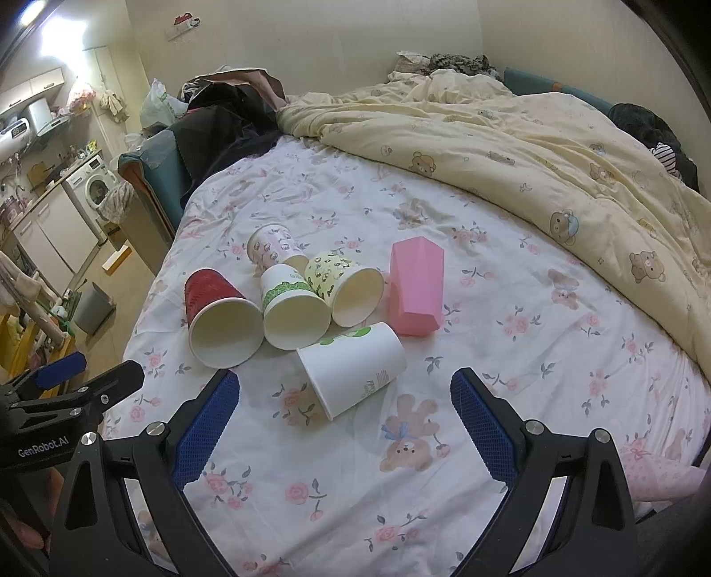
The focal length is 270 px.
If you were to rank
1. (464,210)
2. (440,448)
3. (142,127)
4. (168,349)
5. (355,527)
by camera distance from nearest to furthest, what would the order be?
(355,527), (440,448), (168,349), (464,210), (142,127)

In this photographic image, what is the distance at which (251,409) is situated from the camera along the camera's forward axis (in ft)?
0.828

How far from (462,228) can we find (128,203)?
91.4cm

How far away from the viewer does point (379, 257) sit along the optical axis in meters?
0.373

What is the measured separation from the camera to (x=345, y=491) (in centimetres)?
18.5

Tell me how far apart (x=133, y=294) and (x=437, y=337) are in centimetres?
156.7

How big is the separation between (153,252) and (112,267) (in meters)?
1.123

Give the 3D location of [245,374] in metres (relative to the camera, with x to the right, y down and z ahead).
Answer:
(-0.109, 0.088, 0.280)

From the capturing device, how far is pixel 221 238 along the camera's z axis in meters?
0.445

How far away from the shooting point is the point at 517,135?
0.498 meters

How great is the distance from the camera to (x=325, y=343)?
227 millimetres

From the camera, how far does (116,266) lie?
57.15 inches

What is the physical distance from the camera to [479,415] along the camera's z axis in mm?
83

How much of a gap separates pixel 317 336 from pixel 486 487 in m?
0.229

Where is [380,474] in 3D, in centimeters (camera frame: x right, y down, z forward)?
(3.0, 14.8, 19.0)

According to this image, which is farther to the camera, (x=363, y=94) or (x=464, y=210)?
(x=363, y=94)

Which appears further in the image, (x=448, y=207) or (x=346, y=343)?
(x=448, y=207)

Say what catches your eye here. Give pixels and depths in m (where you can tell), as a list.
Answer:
- green band (279, 290)
- pink faceted container (416, 286): 0.268 m
- floral bedsheet (511, 355): 0.242 m
- cream bear-print duvet (556, 147): 0.402 m
- yellow-patterned cup (347, 289): 0.272 m
- red ribbed cup (218, 315): 0.257 m
